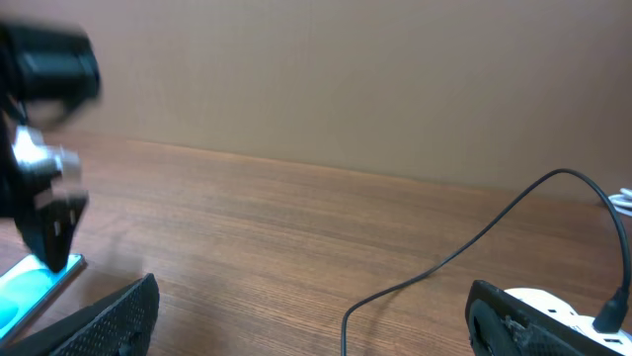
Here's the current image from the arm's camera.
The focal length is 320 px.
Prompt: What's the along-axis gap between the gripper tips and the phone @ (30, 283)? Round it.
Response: 7 in.

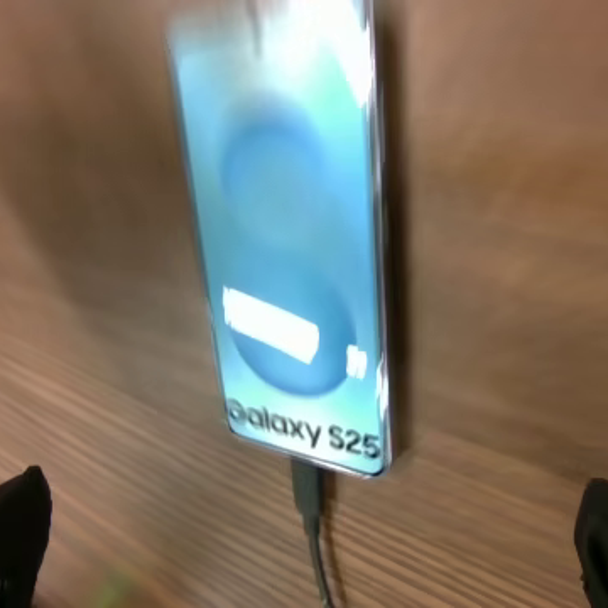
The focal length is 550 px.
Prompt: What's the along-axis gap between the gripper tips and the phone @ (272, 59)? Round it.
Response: 4 in.

